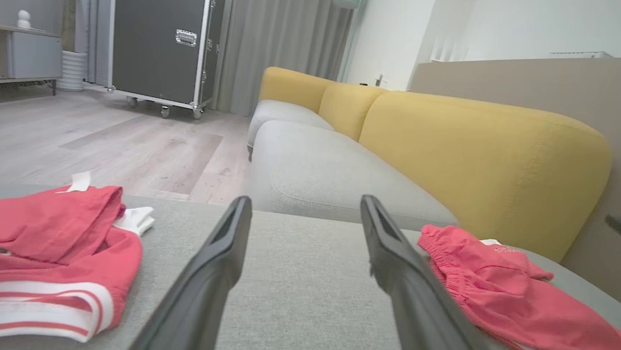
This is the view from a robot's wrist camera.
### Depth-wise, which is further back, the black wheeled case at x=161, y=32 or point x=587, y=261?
It would be the black wheeled case at x=161, y=32.

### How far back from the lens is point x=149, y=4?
It's about 212.6 cm away.

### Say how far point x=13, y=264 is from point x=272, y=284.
roughly 21.2 cm

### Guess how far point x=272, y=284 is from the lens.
The depth is 28.5 cm.

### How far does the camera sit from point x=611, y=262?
Somewhere near 71.1 cm.

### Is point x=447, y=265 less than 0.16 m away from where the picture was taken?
no

